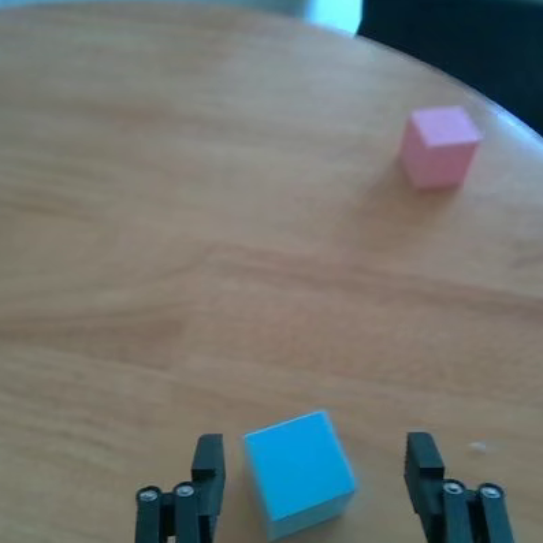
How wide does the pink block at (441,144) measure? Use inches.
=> Around 1.7 in
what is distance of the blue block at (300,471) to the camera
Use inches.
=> Around 6.9 in
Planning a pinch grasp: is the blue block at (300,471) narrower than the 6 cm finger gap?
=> Yes
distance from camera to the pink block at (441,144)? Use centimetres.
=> Around 27.5 cm
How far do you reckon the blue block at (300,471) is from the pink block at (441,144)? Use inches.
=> Around 7.3 in
